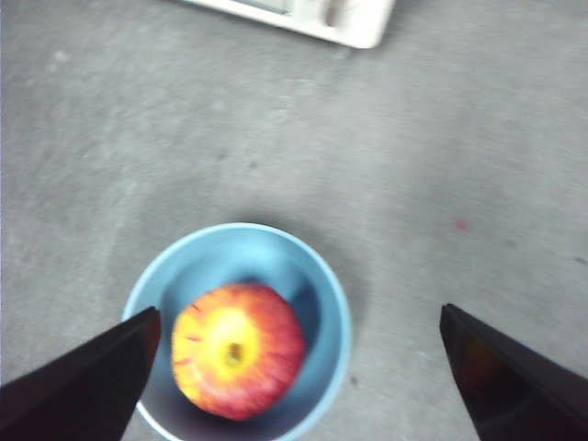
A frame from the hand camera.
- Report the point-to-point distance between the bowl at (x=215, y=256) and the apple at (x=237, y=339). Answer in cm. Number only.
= 6.6
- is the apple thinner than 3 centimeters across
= No.
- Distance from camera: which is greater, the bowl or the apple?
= bowl
